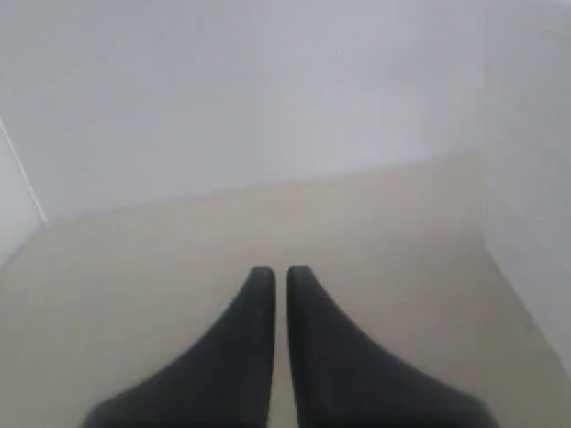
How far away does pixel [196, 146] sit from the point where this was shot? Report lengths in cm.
64.3 centimeters.
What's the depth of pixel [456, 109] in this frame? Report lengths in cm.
61.8 centimeters.
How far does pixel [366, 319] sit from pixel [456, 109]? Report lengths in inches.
14.3 inches.
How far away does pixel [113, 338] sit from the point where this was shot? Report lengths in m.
0.433 meters.
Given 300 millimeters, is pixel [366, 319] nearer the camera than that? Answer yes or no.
No.
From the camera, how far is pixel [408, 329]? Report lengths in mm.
376 millimeters.
